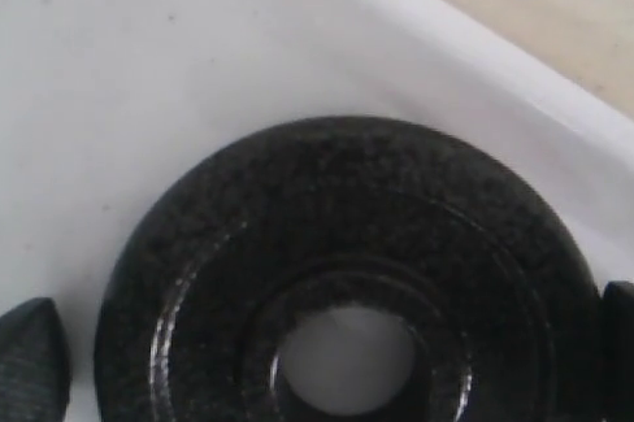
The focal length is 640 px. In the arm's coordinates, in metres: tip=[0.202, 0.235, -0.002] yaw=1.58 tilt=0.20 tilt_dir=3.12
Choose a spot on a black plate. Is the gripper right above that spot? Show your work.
Black plate: pixel (234, 273)
Where the gripper would land: (329, 345)
Gap right in the image: about -0.017 m
Gap up in the image: about 0.017 m
Image right, in the arm's axes = (cos(yaw), sin(yaw)) = (cos(1.58), sin(1.58)) = (-0.009, 1.000)
Image up, in the arm's axes = (-sin(yaw), cos(yaw)) = (-1.000, -0.009)
Move = gap right * image right + gap up * image up = -0.017 * (-0.009, 1.000) + 0.017 * (-1.000, -0.009) = (-0.017, -0.017) m
Target = tip + move = (0.202, 0.235) + (-0.017, -0.017) = (0.185, 0.218) m
Length of the move = sqrt((-0.017)^2 + (-0.017)^2) = 0.024 m
Lined up (within 0.02 m)? 0.024 >= 0.02, so no
